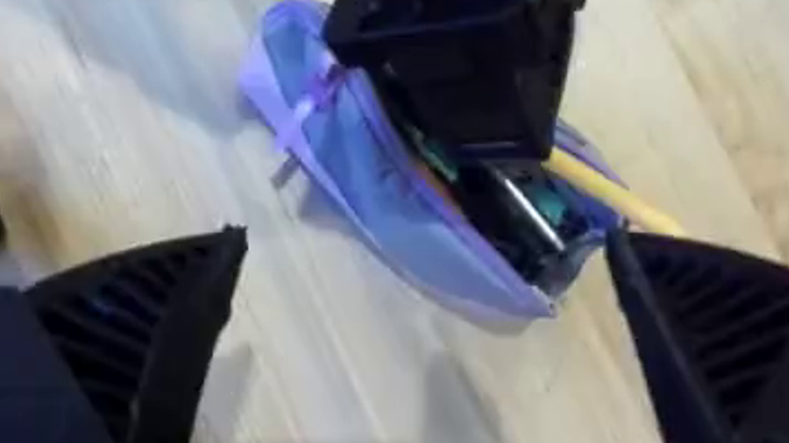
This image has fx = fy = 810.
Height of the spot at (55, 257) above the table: 0.0cm
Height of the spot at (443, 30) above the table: 24.7cm
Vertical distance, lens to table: 46.0cm
